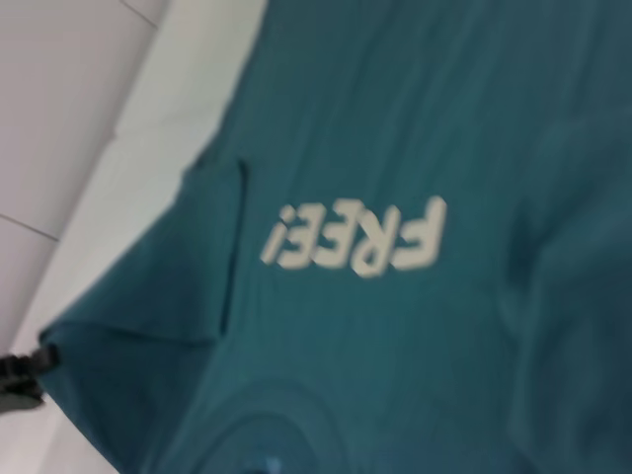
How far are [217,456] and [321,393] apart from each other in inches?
4.05

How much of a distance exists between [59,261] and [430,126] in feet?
2.019

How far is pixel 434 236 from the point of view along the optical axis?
1.223 feet

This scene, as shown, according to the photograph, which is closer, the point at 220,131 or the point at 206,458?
the point at 206,458

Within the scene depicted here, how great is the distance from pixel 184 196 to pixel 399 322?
33.5 centimetres

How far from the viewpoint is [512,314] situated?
31.2 centimetres

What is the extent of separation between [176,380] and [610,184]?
14.40 inches

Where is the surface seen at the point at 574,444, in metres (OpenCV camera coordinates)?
(0.110, 0.089, 0.263)

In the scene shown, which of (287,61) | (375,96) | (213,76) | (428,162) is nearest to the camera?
(428,162)

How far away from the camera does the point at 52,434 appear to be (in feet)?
2.052

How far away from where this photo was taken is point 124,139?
86.7cm

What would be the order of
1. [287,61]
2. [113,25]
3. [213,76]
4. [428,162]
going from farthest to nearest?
1. [113,25]
2. [213,76]
3. [287,61]
4. [428,162]

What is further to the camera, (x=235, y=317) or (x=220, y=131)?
(x=220, y=131)

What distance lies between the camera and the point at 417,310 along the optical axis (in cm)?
35.8

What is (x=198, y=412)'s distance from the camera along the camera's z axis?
467mm

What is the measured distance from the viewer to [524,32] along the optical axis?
395 mm

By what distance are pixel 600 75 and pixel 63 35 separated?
2.642 feet

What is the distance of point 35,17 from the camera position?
0.869m

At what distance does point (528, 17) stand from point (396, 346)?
233mm

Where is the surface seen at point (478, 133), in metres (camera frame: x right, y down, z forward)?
(0.100, -0.068, 0.384)

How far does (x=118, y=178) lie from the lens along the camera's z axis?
2.680 ft

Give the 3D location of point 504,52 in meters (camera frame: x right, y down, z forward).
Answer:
(0.121, -0.124, 0.400)

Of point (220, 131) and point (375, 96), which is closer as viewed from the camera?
point (375, 96)
